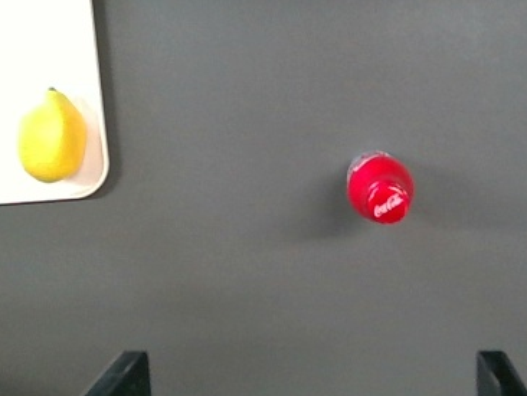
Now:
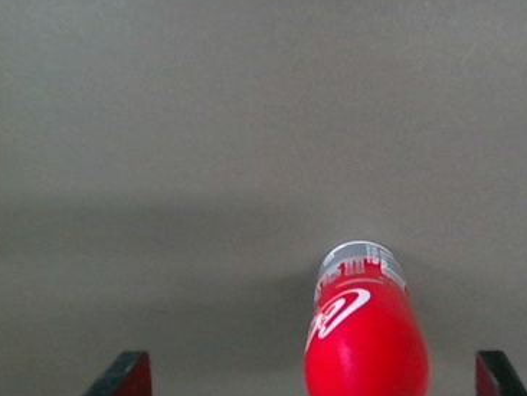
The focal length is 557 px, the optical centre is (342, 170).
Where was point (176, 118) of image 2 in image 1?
[254, 83]
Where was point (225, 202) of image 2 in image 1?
[287, 132]
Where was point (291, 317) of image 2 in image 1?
[332, 202]
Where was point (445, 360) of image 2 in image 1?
[430, 224]
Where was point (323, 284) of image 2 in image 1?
[351, 169]
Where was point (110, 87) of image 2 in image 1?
[214, 66]
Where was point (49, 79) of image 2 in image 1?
[177, 65]
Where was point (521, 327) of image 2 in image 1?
[476, 199]
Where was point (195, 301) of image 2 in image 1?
[271, 196]
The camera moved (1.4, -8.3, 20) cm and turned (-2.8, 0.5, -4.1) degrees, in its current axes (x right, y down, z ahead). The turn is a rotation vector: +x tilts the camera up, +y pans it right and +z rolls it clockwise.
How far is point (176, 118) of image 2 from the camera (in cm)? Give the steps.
In image 1: (254, 83)
Lens distortion: small
Corrected for the turn = (254, 83) rotated by (2.8, -0.5, 4.1) degrees = (256, 48)
Disparity in x = 256 − 176 = 80 px
Pixels from centre = 256 − 342 = -86 px
Depth = (focal length × move right − pixels from centre × move ahead) / disparity = (557 × 1.4 − (-86) × 20) / 80 = (779.8 − (-1720)) / 80 = 2499.8 / 80 = 31.2 cm
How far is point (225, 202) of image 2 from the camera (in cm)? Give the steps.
In image 1: (287, 132)
Lens distortion: small
Corrected for the turn = (287, 132) rotated by (2.8, -0.5, 4.1) degrees = (286, 100)
Disparity in y = 100 − 202 = -102 px
Pixels from centre = 100 − 170 = -70 px
Depth = (focal length × move down − pixels from centre × move ahead) / disparity = (557 × (-8.3) − (-70) × 20) / (-102) = (-4623.1 − (-1400)) / (-102) = -3223.1 / (-102) = 31.6 cm
